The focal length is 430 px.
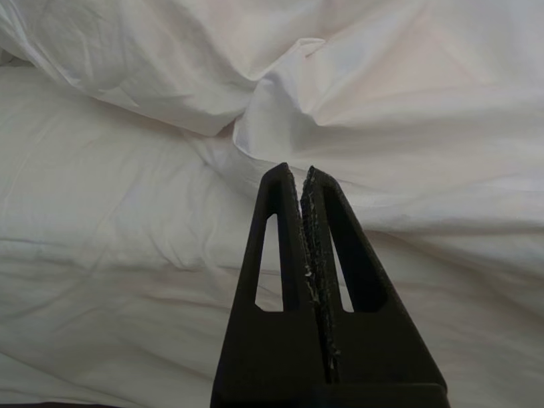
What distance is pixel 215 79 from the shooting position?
10.57 inches

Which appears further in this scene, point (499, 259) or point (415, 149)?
point (415, 149)

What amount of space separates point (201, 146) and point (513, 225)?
213 mm

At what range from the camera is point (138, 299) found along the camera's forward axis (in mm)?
333

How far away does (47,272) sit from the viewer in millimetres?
325

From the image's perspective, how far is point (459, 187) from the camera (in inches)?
8.62

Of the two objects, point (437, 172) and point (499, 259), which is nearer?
point (499, 259)

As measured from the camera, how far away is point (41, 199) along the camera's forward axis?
315mm

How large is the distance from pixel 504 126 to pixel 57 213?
293 millimetres

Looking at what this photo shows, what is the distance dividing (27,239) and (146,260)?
0.299ft

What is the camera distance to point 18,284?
0.338 meters

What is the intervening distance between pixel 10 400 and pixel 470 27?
1.770 ft

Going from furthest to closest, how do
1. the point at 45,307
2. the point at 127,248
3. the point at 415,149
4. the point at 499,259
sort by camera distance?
the point at 45,307, the point at 127,248, the point at 415,149, the point at 499,259

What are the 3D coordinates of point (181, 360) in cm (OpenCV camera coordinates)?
(-7.9, 13.8, 38.0)

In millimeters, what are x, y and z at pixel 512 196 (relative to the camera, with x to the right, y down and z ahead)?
(113, -4, 203)

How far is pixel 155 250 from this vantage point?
0.979 feet

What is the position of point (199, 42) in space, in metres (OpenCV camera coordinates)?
(-0.044, -0.098, 0.261)

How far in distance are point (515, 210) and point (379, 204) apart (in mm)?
67

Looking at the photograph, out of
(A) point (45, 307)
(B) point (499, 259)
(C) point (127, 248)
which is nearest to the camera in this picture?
(B) point (499, 259)

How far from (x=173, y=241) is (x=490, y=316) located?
0.217 metres

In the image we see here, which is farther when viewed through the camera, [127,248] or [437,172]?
[127,248]

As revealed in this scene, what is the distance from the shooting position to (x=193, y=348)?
14.32 inches

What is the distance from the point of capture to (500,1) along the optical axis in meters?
0.278
